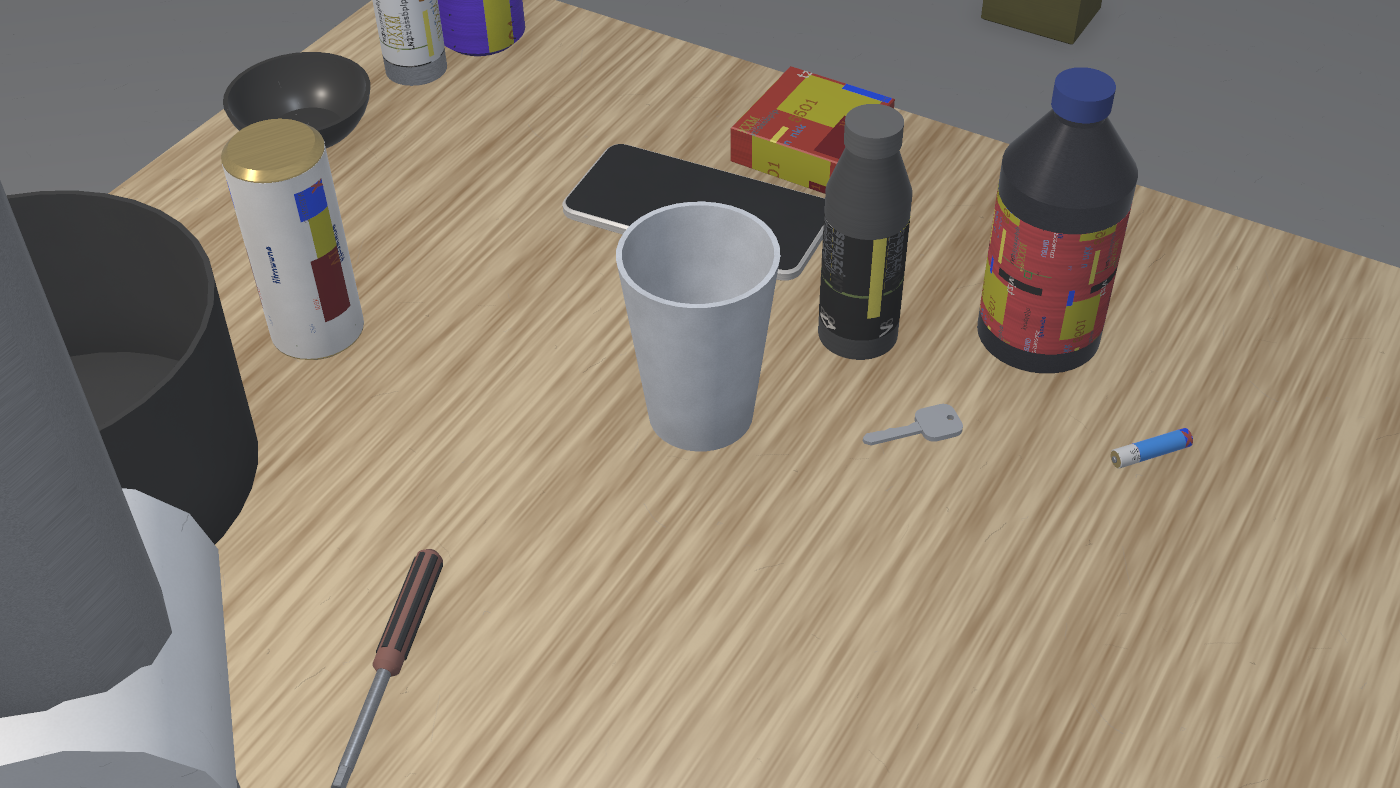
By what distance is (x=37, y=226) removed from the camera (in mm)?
836

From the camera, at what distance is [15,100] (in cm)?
262.3

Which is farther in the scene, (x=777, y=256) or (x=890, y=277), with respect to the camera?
(x=890, y=277)

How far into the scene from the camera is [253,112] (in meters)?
1.048

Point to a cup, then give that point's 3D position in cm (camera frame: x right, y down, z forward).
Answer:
(699, 341), at (0.0, -2.6, 77.5)

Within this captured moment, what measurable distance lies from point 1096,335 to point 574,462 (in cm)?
29.8

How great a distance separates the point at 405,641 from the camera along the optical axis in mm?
747

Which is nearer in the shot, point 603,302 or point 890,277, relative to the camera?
point 890,277

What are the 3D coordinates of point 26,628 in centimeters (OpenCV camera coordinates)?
(-18.0, 6.3, 42.2)

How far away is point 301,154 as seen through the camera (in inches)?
32.01

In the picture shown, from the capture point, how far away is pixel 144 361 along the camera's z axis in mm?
894

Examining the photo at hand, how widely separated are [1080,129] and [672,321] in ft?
0.747

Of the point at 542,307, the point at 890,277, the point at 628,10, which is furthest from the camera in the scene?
the point at 628,10

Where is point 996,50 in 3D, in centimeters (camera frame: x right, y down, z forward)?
(50.4, -58.4, 268.9)

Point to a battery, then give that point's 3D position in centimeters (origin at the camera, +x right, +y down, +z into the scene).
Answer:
(1151, 448), at (23.7, 2.9, 83.0)

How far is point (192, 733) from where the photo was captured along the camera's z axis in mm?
465

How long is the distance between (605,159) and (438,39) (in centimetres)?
16.3

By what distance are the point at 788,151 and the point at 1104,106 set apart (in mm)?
255

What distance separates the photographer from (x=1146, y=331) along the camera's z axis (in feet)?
2.975
